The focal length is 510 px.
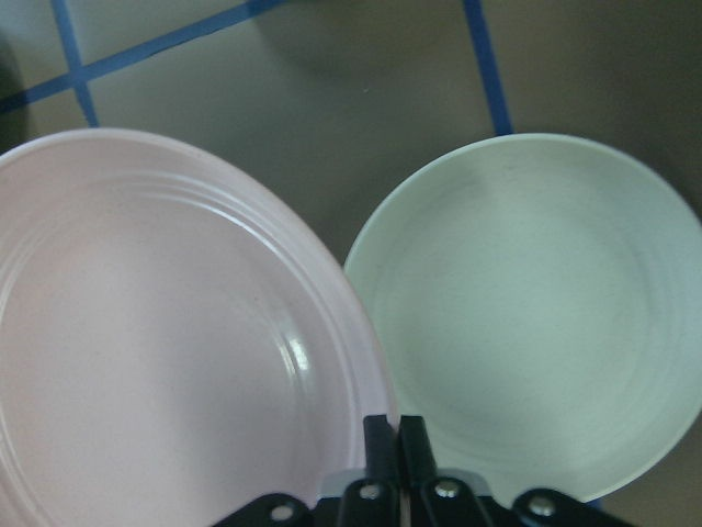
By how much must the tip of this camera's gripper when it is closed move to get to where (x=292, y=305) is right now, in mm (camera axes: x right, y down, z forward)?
(-34, -43, 21)

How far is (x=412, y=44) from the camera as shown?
29.5 cm

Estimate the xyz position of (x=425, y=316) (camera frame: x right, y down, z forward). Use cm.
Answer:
(4.1, 2.9, 29.3)

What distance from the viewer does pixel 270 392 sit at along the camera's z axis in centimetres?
18.6

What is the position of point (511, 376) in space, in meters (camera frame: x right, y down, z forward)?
(0.090, 0.063, 0.290)

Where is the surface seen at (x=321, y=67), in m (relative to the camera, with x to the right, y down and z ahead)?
(-0.019, -0.118, 0.304)

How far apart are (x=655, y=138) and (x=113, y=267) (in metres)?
0.278

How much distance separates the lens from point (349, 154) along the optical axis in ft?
0.999

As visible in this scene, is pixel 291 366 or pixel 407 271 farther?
pixel 407 271

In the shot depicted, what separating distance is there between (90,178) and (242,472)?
0.401ft

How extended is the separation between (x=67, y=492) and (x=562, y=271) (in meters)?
0.257

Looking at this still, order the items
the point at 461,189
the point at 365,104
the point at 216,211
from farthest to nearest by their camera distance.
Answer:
1. the point at 365,104
2. the point at 461,189
3. the point at 216,211

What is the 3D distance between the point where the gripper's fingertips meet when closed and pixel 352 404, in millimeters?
20

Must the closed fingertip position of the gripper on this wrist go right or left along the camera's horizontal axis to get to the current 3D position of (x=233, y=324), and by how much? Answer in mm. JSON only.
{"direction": "left", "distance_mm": 57}

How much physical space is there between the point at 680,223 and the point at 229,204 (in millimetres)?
232

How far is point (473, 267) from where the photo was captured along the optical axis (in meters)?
0.289

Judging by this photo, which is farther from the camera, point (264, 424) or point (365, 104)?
point (365, 104)

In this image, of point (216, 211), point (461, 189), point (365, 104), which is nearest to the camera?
point (216, 211)

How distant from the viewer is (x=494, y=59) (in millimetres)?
288

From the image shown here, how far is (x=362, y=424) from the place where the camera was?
167mm

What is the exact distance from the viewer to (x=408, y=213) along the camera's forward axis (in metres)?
0.274

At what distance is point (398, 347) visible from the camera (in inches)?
11.45

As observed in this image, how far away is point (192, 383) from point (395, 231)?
0.135 meters

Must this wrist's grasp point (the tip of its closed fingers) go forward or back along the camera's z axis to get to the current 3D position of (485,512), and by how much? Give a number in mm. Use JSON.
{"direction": "back", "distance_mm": 53}

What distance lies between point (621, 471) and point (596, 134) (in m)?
0.184

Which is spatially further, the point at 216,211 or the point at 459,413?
the point at 459,413

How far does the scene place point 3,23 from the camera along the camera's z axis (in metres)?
0.334
